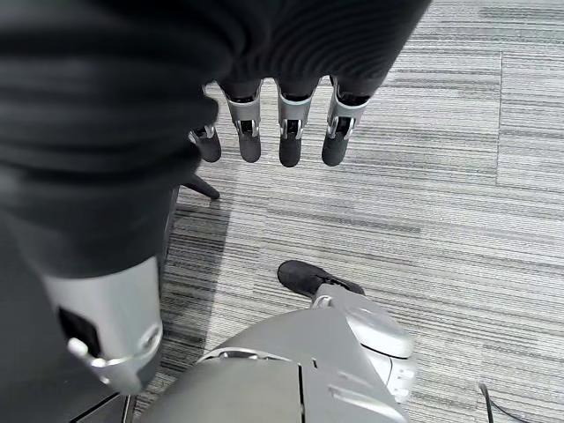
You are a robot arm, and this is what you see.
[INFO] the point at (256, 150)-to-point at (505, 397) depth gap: 12 inches
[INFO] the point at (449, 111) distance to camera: 22 inches
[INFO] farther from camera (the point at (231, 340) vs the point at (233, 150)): the point at (233, 150)
